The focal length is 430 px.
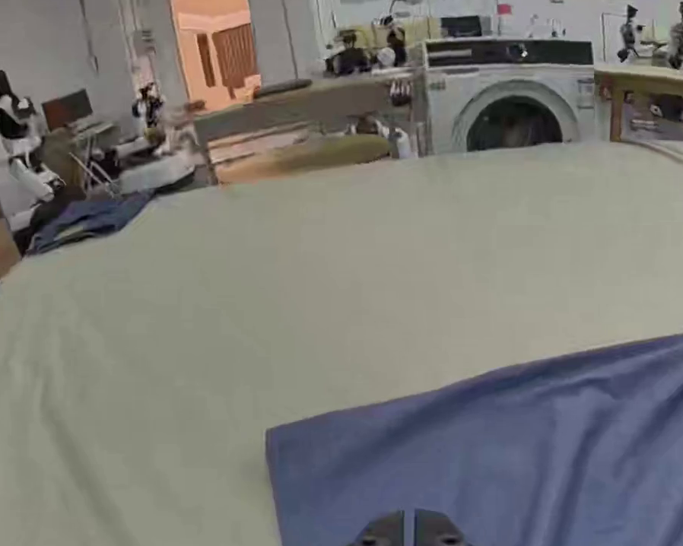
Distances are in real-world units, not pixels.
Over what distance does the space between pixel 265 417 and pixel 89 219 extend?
788 millimetres

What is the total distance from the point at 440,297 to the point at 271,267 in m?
0.231

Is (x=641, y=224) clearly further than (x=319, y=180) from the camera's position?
No

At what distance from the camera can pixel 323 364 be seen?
363 mm

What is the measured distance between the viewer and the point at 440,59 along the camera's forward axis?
4.053ft

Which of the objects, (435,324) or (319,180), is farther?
(319,180)

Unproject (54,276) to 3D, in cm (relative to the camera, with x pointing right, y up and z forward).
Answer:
(-52.6, 0.8, 69.1)

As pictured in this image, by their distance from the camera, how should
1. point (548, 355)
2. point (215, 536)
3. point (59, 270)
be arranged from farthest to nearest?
1. point (59, 270)
2. point (548, 355)
3. point (215, 536)

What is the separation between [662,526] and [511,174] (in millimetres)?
697

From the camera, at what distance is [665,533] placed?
6.40 inches

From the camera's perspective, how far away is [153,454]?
0.299m

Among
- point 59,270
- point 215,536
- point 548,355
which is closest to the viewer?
point 215,536

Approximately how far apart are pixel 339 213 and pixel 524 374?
0.459 m

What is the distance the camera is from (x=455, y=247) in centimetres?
52.1

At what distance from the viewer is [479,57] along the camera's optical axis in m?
1.218

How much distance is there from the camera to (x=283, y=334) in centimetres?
41.4

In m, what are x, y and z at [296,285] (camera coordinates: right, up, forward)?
(-0.052, -0.014, 0.498)

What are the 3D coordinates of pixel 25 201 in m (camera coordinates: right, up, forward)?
(-2.635, 0.656, 3.017)

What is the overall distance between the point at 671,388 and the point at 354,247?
408mm

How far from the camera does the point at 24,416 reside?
1.184ft

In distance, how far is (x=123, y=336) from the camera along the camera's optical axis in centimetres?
46.4

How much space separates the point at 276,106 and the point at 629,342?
4.523ft

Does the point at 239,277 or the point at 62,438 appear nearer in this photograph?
the point at 62,438
